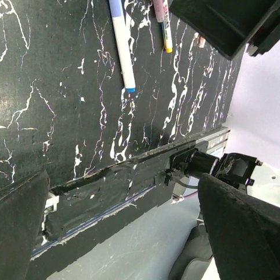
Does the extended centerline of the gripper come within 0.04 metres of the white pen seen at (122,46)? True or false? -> true
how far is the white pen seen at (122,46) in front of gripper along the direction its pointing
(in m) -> The forward distance from the fingertips along the approach axis to the white pen seen at (122,46) is 0.191 metres.
